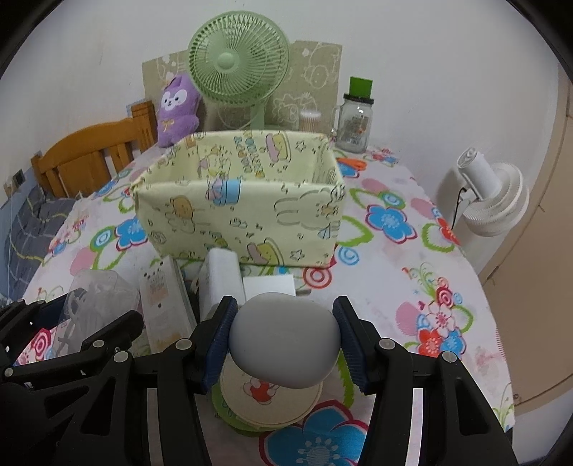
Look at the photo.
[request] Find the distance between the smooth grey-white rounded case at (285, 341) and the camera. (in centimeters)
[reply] 9.2 centimetres
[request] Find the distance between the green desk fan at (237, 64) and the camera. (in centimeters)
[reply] 28.8 centimetres
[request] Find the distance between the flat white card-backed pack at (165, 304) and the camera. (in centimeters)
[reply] 16.2 centimetres
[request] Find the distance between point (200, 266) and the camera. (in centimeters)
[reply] 22.5 centimetres
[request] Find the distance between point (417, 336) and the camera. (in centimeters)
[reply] 17.1 centimetres
